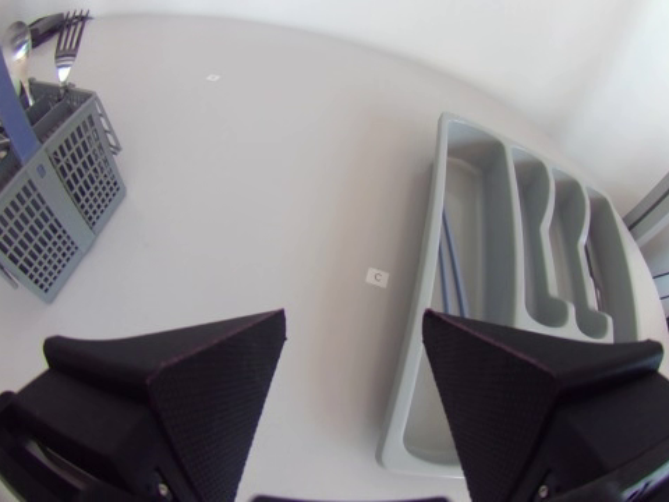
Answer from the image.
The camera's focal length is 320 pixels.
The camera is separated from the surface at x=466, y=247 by 30.4 cm.
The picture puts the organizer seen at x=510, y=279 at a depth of 24.1 cm.
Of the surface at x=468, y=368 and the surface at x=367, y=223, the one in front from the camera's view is the surface at x=468, y=368.
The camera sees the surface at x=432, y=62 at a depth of 53.2 cm.
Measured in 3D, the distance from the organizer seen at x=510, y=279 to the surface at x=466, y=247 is 7.1 cm.
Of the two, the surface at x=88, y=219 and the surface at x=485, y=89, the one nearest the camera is the surface at x=88, y=219.
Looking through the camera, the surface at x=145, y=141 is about 31.2 cm away.
